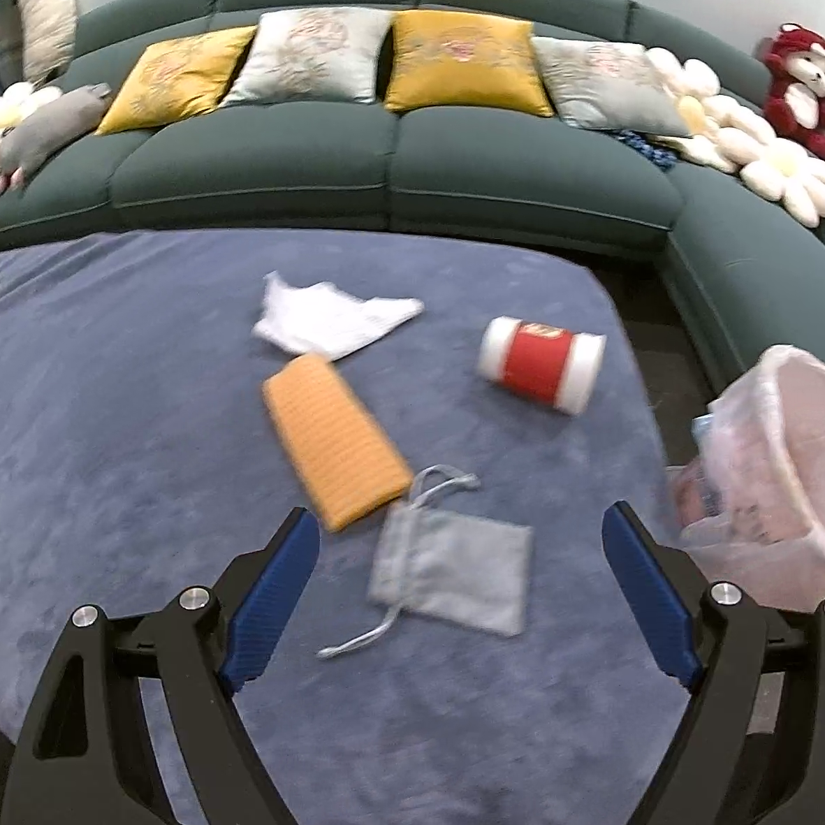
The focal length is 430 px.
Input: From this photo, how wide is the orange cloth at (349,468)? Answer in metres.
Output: around 0.066 metres
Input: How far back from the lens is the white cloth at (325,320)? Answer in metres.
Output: around 0.365 metres
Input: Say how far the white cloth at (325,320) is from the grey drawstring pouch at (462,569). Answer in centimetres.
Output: around 23.8 centimetres
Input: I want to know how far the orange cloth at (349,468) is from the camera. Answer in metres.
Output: around 0.277 metres
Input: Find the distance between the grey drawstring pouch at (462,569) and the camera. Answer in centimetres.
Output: around 25.7 centimetres
